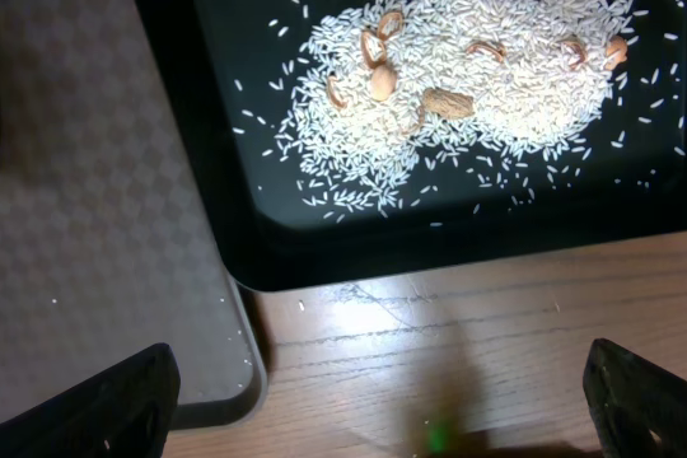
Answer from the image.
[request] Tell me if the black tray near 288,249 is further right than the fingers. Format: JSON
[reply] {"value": false}
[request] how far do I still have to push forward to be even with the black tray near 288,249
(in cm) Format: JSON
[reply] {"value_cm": 16.1}
